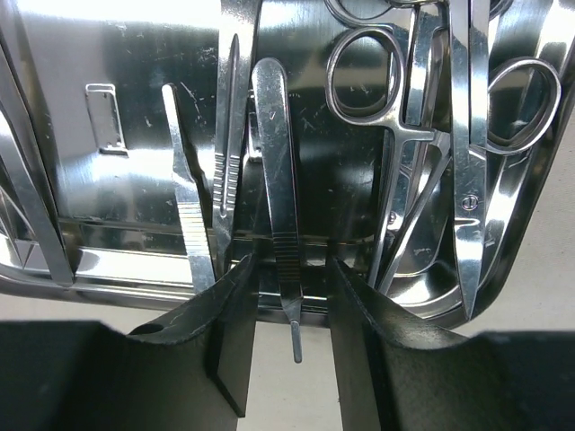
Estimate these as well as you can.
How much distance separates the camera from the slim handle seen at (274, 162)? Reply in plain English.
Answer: The z-distance from the camera to the slim handle seen at (274, 162) is 12.5 cm.
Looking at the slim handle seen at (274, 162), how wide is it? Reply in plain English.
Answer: A gripper closing on the slim handle seen at (274, 162) needs an opening of about 1.0 cm.
